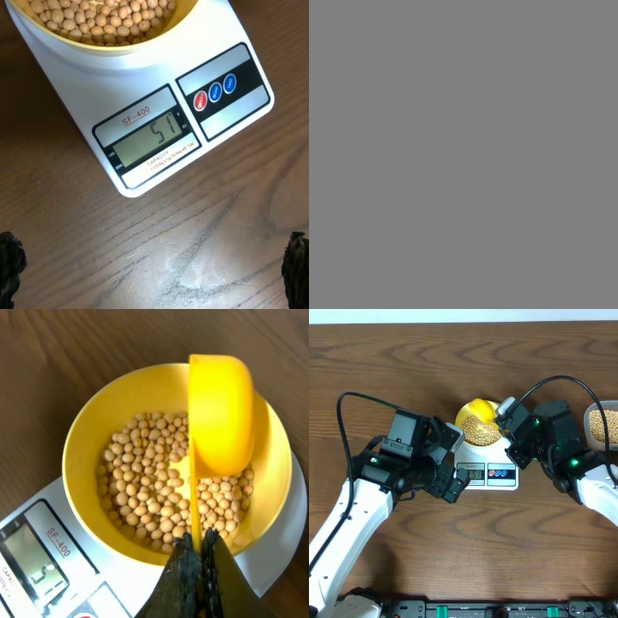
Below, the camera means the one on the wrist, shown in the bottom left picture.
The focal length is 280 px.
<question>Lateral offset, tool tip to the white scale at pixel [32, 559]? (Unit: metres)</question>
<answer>It comes to 0.104 m to the left.</answer>
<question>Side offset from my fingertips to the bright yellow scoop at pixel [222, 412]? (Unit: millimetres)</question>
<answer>13 mm to the right, more or less.</answer>
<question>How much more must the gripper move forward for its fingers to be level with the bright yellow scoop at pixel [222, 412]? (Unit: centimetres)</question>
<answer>Looks like 5.1 cm.</answer>
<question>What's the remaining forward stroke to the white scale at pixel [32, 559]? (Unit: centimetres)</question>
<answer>The white scale at pixel [32, 559] is 6.4 cm ahead.</answer>
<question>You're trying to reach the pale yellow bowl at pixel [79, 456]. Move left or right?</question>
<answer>Going by the photo, left.</answer>
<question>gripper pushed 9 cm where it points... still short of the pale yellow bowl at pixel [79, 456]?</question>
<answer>no</answer>
